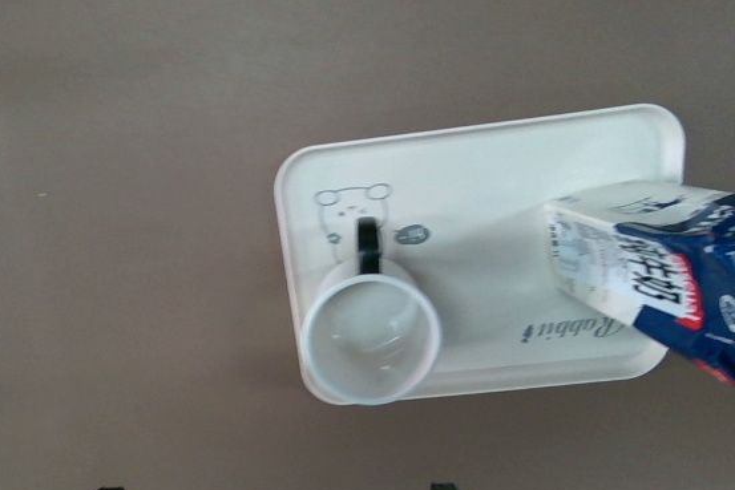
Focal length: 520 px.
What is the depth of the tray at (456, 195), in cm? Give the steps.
Actual size ≈ 22.1 cm
Edge pixels: (474, 126), (507, 390)
Size in the image = √((507 - 474)² + (390 - 126)²) = 266 px
Distance from the camera = focal length · actual size / size in the image = 520 · 22.1 / 266 = 43.2 cm
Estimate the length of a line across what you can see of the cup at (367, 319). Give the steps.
Actual size ≈ 9.2 cm
Edge pixels: (319, 291), (435, 360)
Size in the image = √((435 - 319)² + (360 - 291)²) = 135 px
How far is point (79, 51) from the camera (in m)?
0.391
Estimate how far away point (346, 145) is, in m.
0.396
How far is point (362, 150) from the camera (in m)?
0.398
